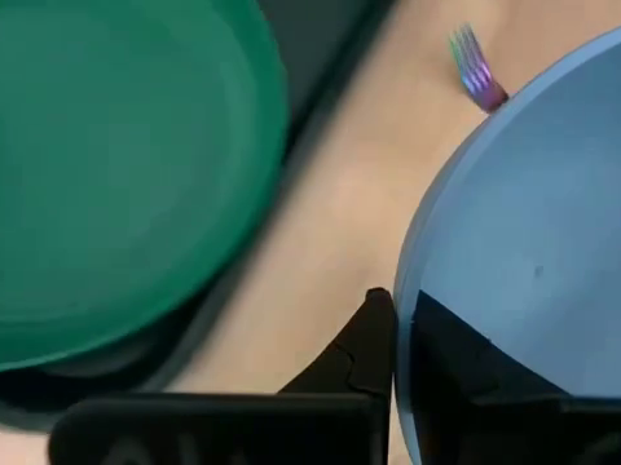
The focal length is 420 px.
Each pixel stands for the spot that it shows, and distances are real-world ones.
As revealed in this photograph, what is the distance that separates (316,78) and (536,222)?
19.2cm

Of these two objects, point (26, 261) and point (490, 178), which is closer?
point (490, 178)

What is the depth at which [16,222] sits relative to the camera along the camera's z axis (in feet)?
0.770

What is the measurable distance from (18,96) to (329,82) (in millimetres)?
183

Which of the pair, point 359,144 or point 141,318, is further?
point 359,144

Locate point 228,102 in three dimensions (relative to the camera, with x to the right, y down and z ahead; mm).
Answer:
(-51, -81, 267)

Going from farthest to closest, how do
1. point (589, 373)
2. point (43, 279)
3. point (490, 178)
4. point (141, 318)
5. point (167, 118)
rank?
point (167, 118), point (43, 279), point (141, 318), point (589, 373), point (490, 178)

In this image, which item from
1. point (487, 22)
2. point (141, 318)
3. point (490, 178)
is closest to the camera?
point (490, 178)

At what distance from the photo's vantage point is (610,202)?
0.408 feet

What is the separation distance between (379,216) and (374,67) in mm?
103

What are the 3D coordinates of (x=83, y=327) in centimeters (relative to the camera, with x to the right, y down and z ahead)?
(-10.5, 4.4, 20.2)

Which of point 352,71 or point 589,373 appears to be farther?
point 352,71

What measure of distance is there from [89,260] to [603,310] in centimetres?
24.0

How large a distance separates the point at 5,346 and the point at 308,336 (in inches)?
5.65

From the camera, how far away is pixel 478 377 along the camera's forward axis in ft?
0.195

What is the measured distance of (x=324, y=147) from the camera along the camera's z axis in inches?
10.47

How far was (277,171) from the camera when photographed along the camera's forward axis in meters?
0.245

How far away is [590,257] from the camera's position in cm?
13.0

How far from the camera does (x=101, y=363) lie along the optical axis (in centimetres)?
21.8

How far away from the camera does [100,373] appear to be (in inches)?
8.49

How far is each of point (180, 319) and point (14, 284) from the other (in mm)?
85

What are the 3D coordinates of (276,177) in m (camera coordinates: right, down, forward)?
(-0.019, -0.032, 0.243)

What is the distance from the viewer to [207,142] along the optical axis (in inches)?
10.31
